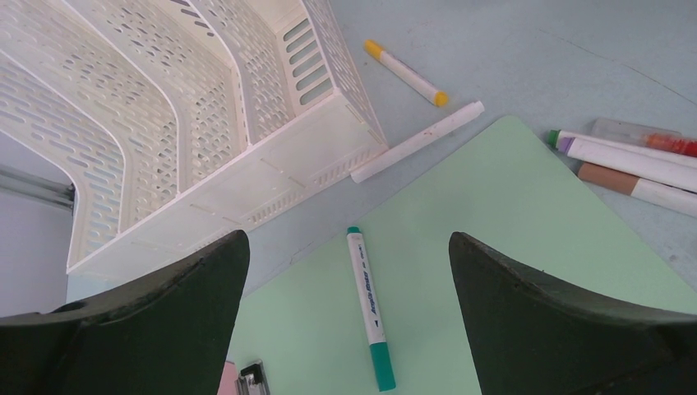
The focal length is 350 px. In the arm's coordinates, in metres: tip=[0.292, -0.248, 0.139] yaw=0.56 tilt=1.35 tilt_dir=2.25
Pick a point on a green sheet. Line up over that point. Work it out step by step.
Green sheet: at (501, 193)
Where the gripper would land: (433, 291)
Gap right in the image ≈ 0.057 m
Gap up in the image ≈ 0.063 m
Image right, in the arm's axes = (cos(yaw), sin(yaw)) = (cos(0.56), sin(0.56)) = (0.847, 0.531)
Image up, in the arm's axes = (-sin(yaw), cos(yaw)) = (-0.531, 0.847)
Move = gap right × image right + gap up × image up = 0.057 × (0.847, 0.531) + 0.063 × (-0.531, 0.847) = (0.015, 0.084) m
Goal = tip + move = (0.292, -0.248) + (0.015, 0.084) = (0.307, -0.164) m
Distance to move = √(0.015² + 0.084²) = 0.085 m
Lined up to begin with (within 0.02 m)? 0.085 ≥ 0.02, so no
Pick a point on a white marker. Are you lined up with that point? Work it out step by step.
White marker: at (436, 96)
Where the gripper would land: (433, 291)
Gap right in the image ≈ 0.024 m
Gap up in the image ≈ 0.159 m
Image right, in the arm's axes = (cos(yaw), sin(yaw)) = (cos(0.56), sin(0.56)) = (0.847, 0.531)
Image up, in the arm's axes = (-sin(yaw), cos(yaw)) = (-0.531, 0.847)
Move = gap right × image right + gap up × image up = 0.024 × (0.847, 0.531) + 0.159 × (-0.531, 0.847) = (-0.064, 0.147) m
Goal = tip + move = (0.292, -0.248) + (-0.064, 0.147) = (0.228, -0.101) m
Distance to move = √((-0.064)² + 0.147²) = 0.160 m
Lined up (within 0.02 m)? 0.160 ≥ 0.02, so no
